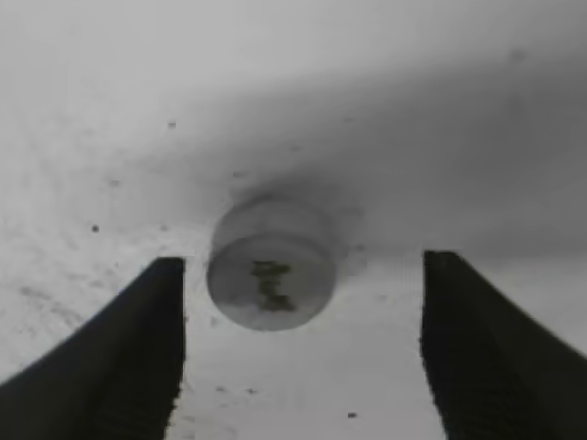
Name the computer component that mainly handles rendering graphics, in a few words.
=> The graphics processing unit (GPU)
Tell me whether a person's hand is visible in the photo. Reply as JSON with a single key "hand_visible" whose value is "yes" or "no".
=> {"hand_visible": "no"}
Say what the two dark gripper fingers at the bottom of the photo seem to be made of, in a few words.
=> Probably rubber or plastic
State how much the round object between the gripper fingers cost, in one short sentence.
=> I can't tell its price from the photo.
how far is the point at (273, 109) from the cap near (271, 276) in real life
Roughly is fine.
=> Best guess: 4 cm.
